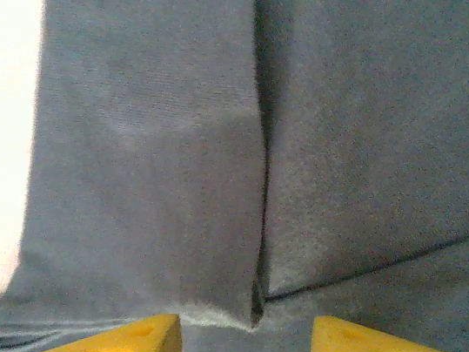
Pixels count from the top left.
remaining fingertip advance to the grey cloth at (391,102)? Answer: About 1.5 centimetres along the axis.
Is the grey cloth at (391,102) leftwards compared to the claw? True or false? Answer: False.
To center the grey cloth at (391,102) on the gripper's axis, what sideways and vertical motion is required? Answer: The gripper should go 3.4 centimetres to the right and 5.9 centimetres up.
